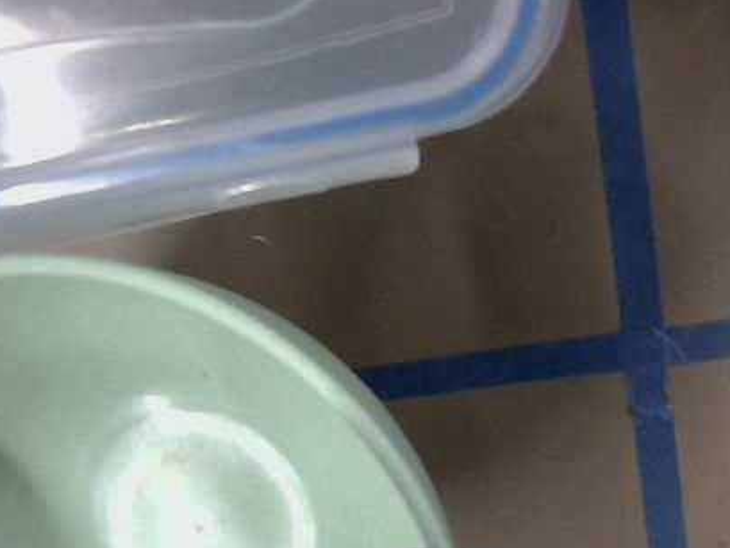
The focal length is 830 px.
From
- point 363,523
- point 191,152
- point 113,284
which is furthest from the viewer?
point 363,523

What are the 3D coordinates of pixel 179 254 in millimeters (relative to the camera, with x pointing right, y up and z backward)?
(-47, 5, -214)

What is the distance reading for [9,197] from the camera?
13.3 centimetres

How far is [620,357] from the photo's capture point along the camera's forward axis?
7.96 inches

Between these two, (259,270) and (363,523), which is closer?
(363,523)

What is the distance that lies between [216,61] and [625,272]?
10.9 cm

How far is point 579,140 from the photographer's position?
192 millimetres

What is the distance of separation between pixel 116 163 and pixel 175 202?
0.011 m

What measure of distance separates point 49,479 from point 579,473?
0.425 feet

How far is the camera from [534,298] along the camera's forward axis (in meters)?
0.202

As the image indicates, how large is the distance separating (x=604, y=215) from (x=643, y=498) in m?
0.075

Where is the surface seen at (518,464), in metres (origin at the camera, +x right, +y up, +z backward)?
(0.040, -0.050, -0.213)

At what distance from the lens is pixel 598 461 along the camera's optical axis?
20.9 cm

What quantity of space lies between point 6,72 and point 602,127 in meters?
0.144

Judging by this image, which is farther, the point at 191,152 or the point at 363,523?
the point at 363,523

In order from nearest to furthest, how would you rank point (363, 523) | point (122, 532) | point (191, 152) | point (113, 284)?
point (191, 152), point (113, 284), point (363, 523), point (122, 532)

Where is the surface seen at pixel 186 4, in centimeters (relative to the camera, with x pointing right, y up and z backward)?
(-4.1, 6.3, -19.7)

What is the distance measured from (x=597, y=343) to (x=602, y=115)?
55 millimetres

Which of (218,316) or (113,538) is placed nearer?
(218,316)

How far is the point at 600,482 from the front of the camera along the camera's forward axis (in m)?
0.211

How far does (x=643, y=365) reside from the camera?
0.662 ft

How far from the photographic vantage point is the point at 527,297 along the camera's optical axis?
202 mm

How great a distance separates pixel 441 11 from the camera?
0.189 m
